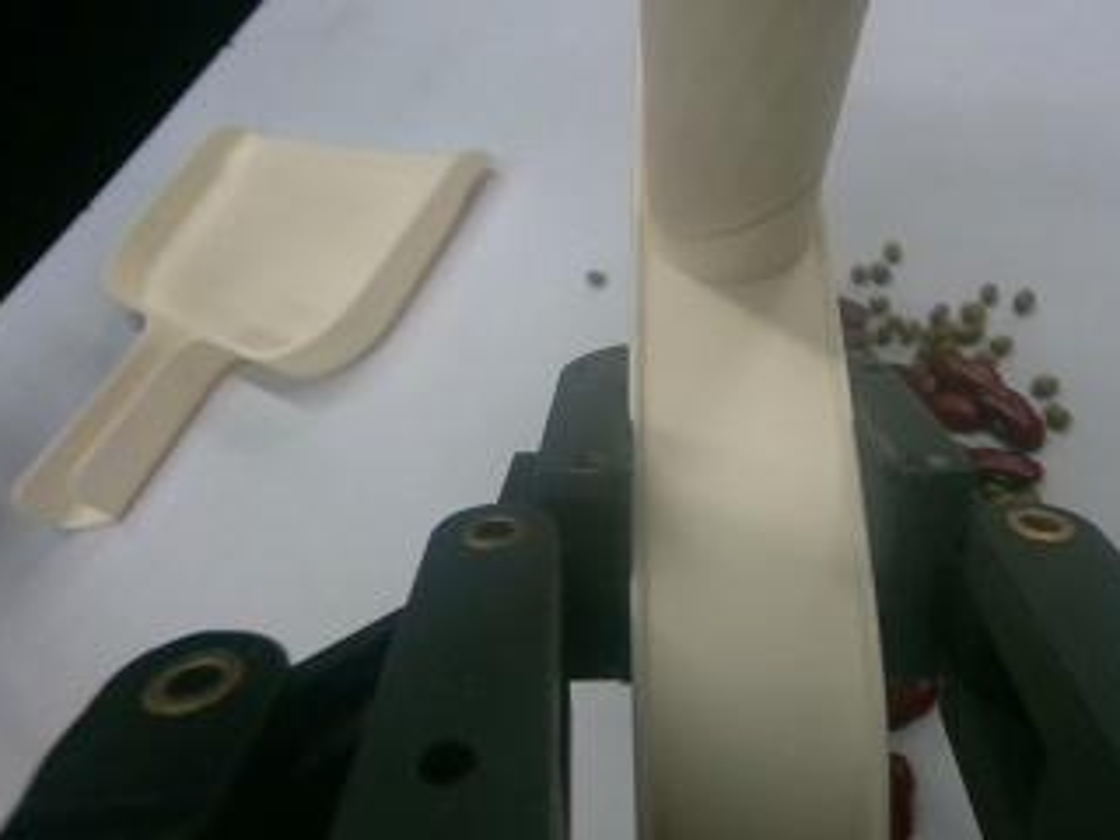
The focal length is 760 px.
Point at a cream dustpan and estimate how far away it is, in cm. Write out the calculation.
Pixel: (267, 260)
Edges: (54, 522), (363, 151)
Size in pixels = sqrt((363 - 54)^2 + (522 - 151)^2) = 483 px
Physical size: about 18.2 cm
Depth = focal length * physical size / size in pixels = 760 * 18.2 / 483 = 28.6 cm
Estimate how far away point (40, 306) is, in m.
0.373
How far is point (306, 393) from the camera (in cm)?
26.1
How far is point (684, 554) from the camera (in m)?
0.080
